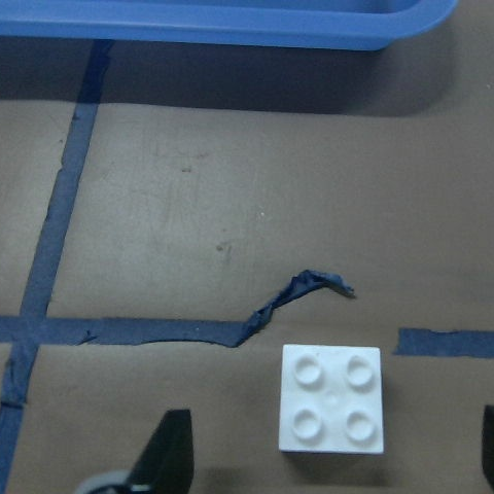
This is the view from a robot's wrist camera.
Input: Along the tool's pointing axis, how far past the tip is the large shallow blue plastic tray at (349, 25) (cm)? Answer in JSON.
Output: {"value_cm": 4.8}
